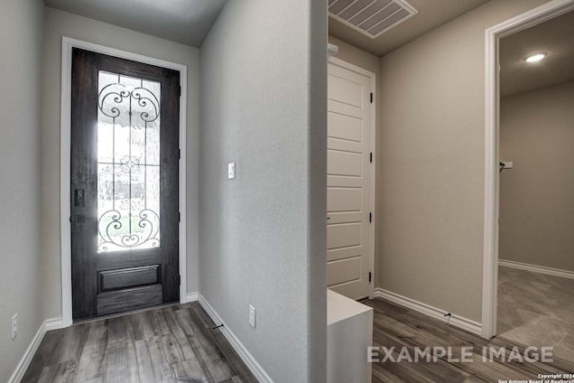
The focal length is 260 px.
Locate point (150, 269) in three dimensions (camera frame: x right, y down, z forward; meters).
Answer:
(-1.33, 0.76, 2.54)

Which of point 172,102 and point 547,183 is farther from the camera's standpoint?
point 547,183

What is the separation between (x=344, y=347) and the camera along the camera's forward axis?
1356 millimetres

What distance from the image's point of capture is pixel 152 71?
2567 millimetres

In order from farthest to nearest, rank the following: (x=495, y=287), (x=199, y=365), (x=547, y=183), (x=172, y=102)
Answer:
1. (x=547, y=183)
2. (x=172, y=102)
3. (x=495, y=287)
4. (x=199, y=365)

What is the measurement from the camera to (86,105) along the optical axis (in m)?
2.29

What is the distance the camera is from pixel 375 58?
295cm

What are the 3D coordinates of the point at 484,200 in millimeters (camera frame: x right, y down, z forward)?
(1606, 78, 2124)

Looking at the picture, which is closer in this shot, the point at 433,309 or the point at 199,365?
the point at 199,365

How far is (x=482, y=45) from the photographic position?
7.00 ft

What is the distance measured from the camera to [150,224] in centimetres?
254

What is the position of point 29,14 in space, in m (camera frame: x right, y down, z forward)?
(-1.78, -1.22, 1.81)

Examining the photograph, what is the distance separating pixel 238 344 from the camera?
1.86 metres

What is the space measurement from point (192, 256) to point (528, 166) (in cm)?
500

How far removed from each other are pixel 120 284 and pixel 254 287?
1554mm

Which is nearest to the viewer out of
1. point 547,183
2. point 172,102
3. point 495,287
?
point 495,287

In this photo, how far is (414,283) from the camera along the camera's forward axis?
264 centimetres

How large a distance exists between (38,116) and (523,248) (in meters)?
6.15

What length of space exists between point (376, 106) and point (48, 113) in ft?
10.2

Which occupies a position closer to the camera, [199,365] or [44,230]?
[199,365]

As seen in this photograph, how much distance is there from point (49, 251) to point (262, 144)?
6.74 ft

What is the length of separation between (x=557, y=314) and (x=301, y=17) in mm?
3444

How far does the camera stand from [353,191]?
277 centimetres
